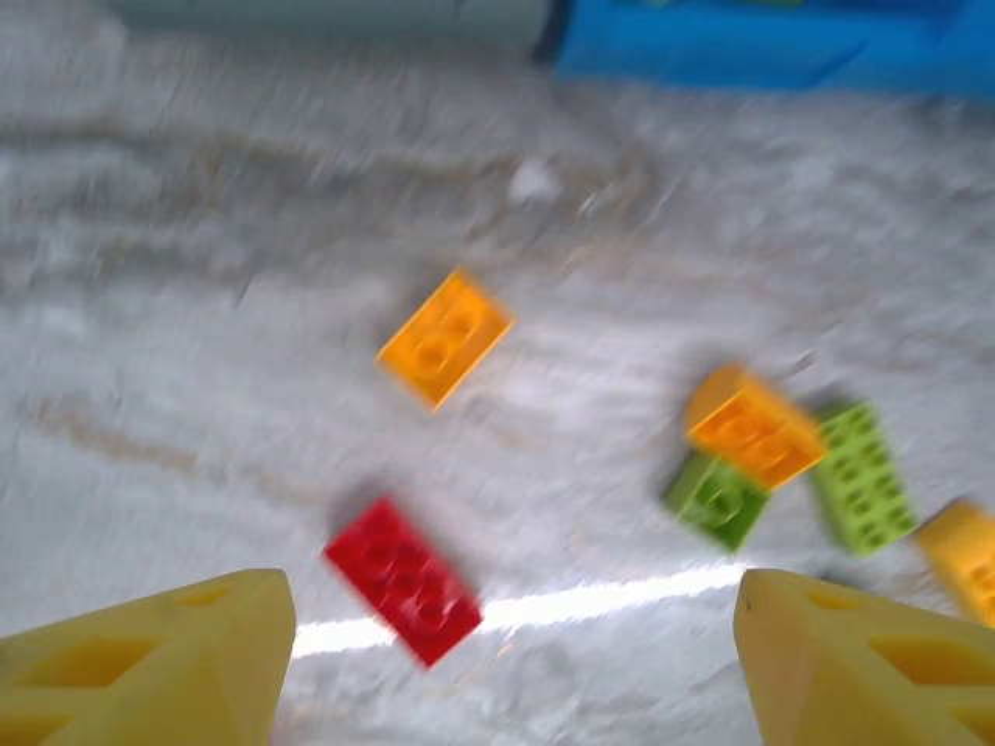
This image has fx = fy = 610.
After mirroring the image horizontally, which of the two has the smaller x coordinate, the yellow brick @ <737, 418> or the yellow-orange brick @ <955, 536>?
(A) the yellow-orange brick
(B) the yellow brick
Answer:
A
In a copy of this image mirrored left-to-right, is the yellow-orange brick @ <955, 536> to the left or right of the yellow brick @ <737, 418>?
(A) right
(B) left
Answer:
B
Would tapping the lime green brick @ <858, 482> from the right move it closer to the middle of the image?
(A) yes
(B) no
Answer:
A
